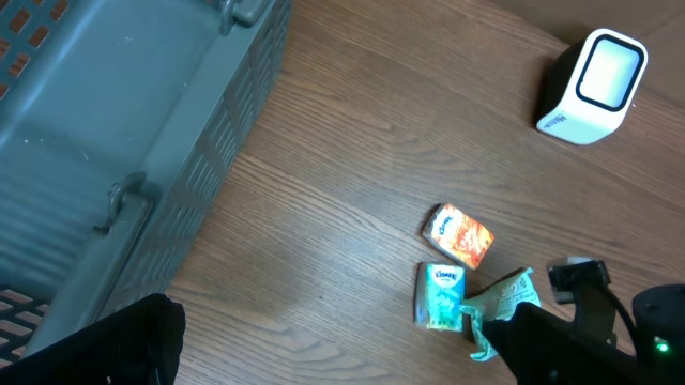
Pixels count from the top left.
Input: What distance separates the spot at (344, 144) from the camera (metres)?
Output: ~0.447 m
Input: Give me the depth of the spot at (273, 71). [metres]
Output: ~0.370 m
Input: How far off is the spot at (394, 76) from the spot at (273, 71) (metres)?
Output: ~0.179 m
Input: Which is the more faraway one, the spot at (597, 68) or the spot at (622, 160)?
Output: the spot at (622, 160)
Input: How far from the camera would you say the spot at (652, 170) is (metres)?
Output: ~0.517 m
